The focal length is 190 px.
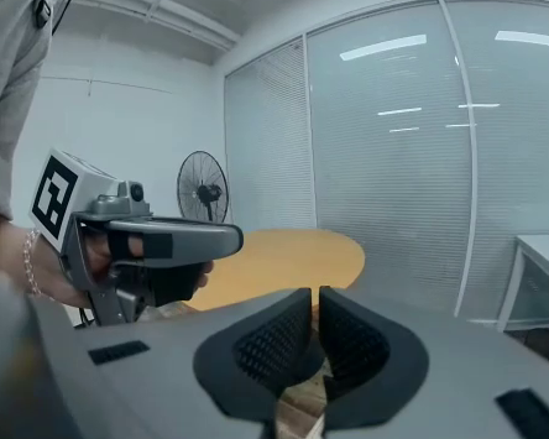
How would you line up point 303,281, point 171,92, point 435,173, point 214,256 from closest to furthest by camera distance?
point 214,256 → point 303,281 → point 435,173 → point 171,92

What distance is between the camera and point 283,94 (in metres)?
1.385

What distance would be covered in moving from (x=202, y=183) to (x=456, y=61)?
2226 millimetres

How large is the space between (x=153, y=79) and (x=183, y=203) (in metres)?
1.322

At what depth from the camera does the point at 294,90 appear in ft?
4.283

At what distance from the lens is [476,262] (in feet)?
2.481

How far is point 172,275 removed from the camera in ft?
0.573

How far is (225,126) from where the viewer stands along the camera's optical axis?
195.7cm

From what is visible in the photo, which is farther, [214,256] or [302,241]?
[302,241]

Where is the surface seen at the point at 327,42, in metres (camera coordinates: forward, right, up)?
(1.026, 0.338, 1.345)

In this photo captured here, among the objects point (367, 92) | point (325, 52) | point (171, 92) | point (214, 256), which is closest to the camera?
point (214, 256)

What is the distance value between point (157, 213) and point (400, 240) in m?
2.120

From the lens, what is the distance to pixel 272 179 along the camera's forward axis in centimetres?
166.2

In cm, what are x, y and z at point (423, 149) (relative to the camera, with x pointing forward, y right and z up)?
(84.4, 87.8, 41.3)

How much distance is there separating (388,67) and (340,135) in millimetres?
577

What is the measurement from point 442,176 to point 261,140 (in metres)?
1.475

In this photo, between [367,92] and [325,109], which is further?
[325,109]

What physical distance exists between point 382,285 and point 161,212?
2084 millimetres

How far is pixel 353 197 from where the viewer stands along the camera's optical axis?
4.018 feet

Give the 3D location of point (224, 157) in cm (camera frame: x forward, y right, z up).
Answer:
(205.3, -57.8, 68.0)

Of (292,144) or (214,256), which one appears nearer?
(214,256)

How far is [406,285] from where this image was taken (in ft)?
3.648

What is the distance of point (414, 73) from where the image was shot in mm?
736
